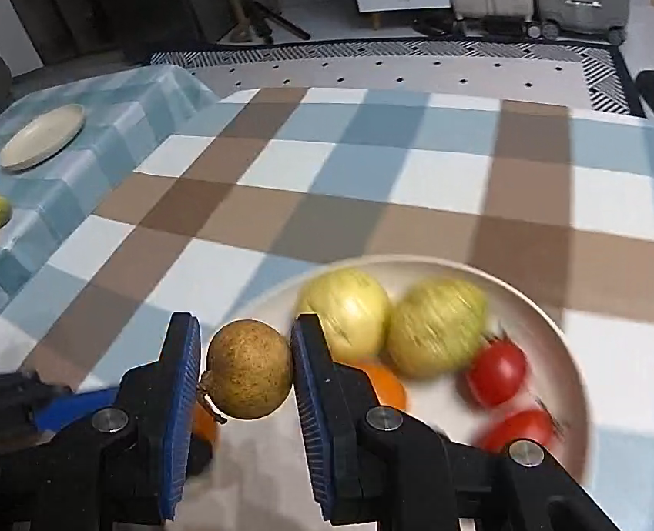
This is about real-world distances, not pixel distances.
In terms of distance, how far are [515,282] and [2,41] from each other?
11.038ft

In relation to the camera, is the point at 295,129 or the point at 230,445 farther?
the point at 295,129

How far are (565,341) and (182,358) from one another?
17.5 centimetres

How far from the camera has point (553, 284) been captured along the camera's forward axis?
0.256 m

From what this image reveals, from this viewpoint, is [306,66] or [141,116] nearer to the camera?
[141,116]

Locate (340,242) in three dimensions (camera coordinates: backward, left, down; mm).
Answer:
(-315, -9, -15)

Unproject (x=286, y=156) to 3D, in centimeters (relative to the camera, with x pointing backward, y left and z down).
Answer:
(-39.7, 3.4, -9.3)

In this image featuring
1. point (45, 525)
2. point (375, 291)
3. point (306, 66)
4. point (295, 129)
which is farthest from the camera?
point (306, 66)

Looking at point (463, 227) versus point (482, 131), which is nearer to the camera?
point (463, 227)

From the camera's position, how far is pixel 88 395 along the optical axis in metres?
0.183

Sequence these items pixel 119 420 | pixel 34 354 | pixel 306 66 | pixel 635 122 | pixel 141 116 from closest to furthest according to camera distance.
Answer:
pixel 119 420 < pixel 34 354 < pixel 635 122 < pixel 141 116 < pixel 306 66

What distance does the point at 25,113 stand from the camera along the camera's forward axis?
94.1 centimetres

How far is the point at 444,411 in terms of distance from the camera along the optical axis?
8.57 inches

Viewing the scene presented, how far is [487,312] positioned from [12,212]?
697 mm

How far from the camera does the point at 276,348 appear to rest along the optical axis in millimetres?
125

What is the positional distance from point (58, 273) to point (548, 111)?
44.4 cm

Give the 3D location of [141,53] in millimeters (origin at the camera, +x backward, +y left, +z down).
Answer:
(-2024, 891, -1042)

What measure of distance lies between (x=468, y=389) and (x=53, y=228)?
2.132 feet

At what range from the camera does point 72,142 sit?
73.5 cm

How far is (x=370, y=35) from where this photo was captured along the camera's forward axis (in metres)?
1.638

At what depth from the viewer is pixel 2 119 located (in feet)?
3.200

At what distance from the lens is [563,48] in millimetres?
1318

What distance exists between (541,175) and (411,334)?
18.6 centimetres
